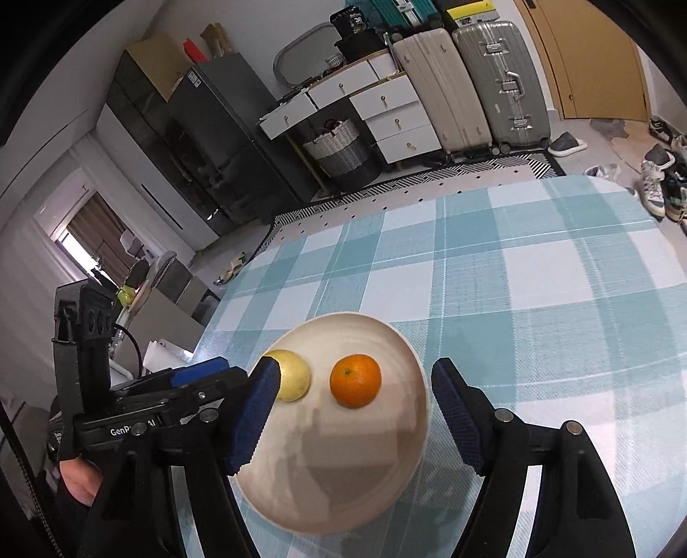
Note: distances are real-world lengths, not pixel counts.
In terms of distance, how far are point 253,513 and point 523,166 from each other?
1486 mm

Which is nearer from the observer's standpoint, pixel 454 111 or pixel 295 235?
pixel 454 111

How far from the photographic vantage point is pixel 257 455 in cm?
20.8

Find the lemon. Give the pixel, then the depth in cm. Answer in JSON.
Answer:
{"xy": [296, 379], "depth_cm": 22.1}

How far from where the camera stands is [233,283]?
1.671 feet

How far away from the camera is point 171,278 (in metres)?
1.375

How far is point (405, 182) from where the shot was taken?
4.595 ft

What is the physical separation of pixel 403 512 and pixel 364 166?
5.695ft

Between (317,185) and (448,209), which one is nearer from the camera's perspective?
(448,209)

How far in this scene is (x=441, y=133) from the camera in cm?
118.9

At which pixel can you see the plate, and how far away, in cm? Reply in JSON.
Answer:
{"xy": [343, 493], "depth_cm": 15.5}

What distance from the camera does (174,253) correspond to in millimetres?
1482

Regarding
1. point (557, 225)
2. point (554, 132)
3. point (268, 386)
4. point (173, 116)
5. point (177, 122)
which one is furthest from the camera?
point (177, 122)

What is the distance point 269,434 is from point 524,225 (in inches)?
13.27

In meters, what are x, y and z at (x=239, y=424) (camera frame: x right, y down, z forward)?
(-0.038, 0.041, 0.073)

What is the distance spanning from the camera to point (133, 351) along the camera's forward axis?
0.836 meters

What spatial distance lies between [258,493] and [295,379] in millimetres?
114

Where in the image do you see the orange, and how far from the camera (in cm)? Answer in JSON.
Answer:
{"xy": [355, 379], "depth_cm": 18.3}

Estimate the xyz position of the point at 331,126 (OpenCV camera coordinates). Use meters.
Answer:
(-0.157, -1.091, 1.434)

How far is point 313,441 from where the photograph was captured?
19.9cm
